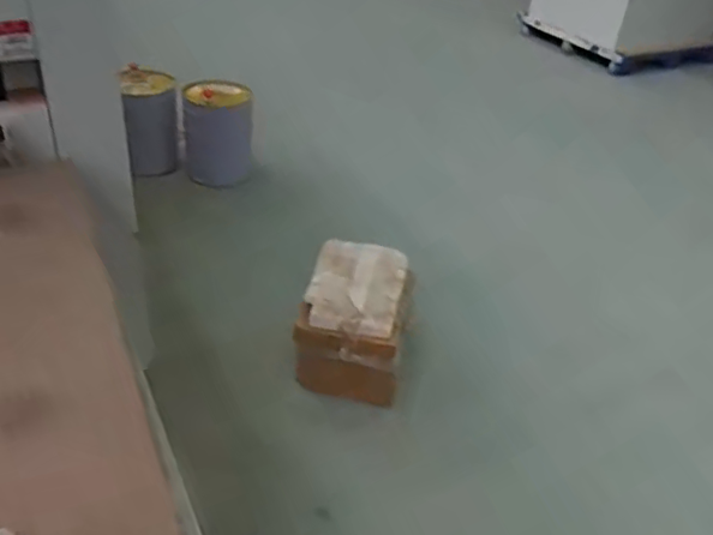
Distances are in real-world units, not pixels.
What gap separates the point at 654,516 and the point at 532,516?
0.837ft

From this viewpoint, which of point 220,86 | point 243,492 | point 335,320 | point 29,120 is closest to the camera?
point 29,120

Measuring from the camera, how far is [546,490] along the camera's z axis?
1.523 m

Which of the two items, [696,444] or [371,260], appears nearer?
[371,260]

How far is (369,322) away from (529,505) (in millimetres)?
594

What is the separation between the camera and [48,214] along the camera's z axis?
3.294 feet

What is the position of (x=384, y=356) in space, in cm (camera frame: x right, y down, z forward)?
(7.3, 23.1, 175.2)

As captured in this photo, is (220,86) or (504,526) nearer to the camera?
(504,526)

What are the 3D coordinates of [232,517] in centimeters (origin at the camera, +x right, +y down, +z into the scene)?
(-26.5, 53.3, 144.4)

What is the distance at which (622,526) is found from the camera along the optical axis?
1.461m

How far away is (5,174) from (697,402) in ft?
7.389

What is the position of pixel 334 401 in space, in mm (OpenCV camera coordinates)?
(-63, 377, 1909)

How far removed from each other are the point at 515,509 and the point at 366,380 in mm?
527

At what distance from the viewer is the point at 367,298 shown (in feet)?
6.306

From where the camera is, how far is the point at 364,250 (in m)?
2.014

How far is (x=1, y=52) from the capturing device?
3.508 feet

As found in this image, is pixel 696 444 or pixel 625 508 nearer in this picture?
pixel 625 508

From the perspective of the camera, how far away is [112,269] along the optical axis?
137.1 cm

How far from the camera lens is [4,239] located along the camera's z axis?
984 mm

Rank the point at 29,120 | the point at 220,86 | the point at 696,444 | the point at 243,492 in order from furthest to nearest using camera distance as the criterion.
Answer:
the point at 220,86
the point at 696,444
the point at 243,492
the point at 29,120

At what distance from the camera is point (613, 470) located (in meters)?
1.490

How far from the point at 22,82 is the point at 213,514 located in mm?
923

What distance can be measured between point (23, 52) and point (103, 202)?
307 mm
